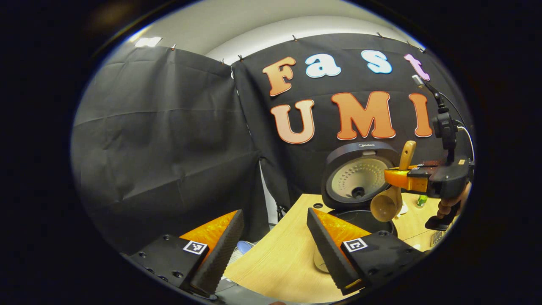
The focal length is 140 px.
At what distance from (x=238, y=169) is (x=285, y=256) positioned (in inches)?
26.90

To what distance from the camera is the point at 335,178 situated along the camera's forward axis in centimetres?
32.8

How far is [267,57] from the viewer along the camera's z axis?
2.849ft

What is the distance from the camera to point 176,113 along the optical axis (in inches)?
22.56

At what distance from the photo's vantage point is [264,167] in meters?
1.133

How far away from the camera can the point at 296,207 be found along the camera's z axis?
0.706 metres

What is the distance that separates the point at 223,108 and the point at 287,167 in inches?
28.39

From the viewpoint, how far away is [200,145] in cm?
69.1

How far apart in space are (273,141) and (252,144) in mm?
176

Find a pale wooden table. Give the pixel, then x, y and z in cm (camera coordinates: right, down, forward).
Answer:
(279, 254), at (2.9, 39.0, 34.5)

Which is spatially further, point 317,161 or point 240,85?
point 240,85

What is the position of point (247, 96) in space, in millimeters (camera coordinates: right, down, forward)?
(-198, -556, 1035)

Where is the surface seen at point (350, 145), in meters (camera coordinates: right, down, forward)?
(0.181, -0.022, 0.271)

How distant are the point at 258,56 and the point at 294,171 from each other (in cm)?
119.0

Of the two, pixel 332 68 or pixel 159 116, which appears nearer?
pixel 159 116

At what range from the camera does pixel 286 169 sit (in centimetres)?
110.1

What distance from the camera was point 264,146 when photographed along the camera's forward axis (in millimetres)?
1092

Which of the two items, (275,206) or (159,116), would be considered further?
(275,206)
